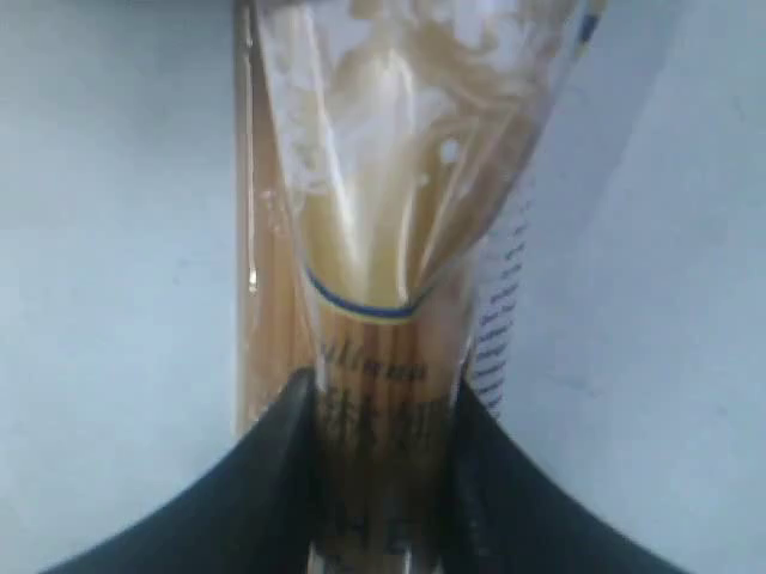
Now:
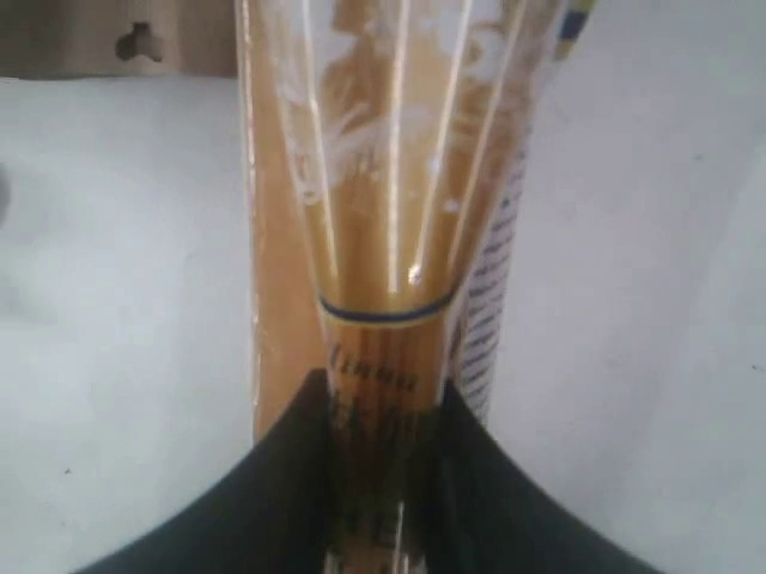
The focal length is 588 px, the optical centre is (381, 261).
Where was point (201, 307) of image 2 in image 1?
[191, 326]
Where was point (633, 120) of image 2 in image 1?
out of view
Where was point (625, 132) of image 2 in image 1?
out of view
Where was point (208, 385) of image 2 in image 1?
[193, 426]
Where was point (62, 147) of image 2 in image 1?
out of view
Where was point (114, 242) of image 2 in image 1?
[60, 228]
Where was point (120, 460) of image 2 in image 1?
[57, 516]
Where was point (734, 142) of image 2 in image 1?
out of view
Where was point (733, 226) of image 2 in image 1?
out of view
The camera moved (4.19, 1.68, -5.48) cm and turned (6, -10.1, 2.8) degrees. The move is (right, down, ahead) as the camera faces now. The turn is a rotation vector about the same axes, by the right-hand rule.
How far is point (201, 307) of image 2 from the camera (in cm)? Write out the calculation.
Same point in image 1: (191, 326)
Lens distortion: small
Corrected for the turn = (191, 326) rotated by (-6, 10.1, -2.8) degrees = (303, 392)
Parallax in x = 303 - 201 = 102 px
Pixels from centre = 303 - 381 = -78 px
Depth = (focal length · move right - pixels from centre · move ahead) / parallax = (588 · 4.19 - (-78) · (-5.48)) / 102 = (2463.72 - 427.44) / 102 = 2036.28 / 102 = 20.0 cm
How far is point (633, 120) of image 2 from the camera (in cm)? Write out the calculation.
Same point in image 1: out of view, so can't triangulate
Depth ≈ 16.6 cm
